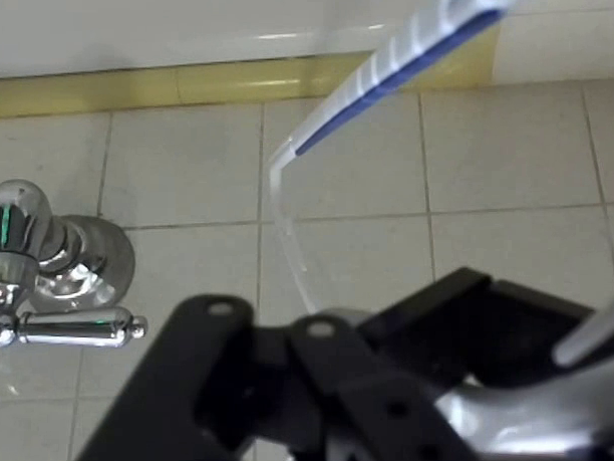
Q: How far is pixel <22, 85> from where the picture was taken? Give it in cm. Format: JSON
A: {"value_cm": 52.1}
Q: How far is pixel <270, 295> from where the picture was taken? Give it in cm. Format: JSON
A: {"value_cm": 46.0}
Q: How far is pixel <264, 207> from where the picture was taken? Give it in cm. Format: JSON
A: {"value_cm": 48.5}
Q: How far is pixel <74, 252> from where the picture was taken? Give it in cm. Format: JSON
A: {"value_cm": 43.7}
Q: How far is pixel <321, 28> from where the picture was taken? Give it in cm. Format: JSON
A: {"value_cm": 48.5}
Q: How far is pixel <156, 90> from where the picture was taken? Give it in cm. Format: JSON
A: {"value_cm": 51.7}
